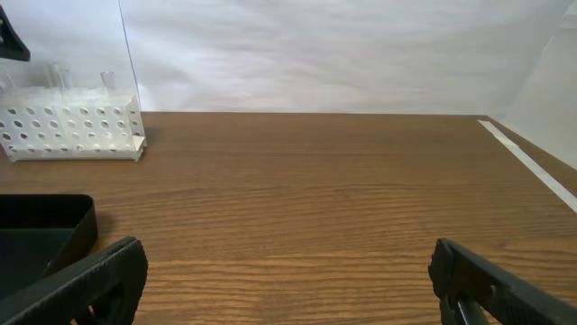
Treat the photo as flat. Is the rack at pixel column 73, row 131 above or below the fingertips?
above
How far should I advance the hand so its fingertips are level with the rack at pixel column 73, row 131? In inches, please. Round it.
roughly 11 inches
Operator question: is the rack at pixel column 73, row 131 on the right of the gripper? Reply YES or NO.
NO
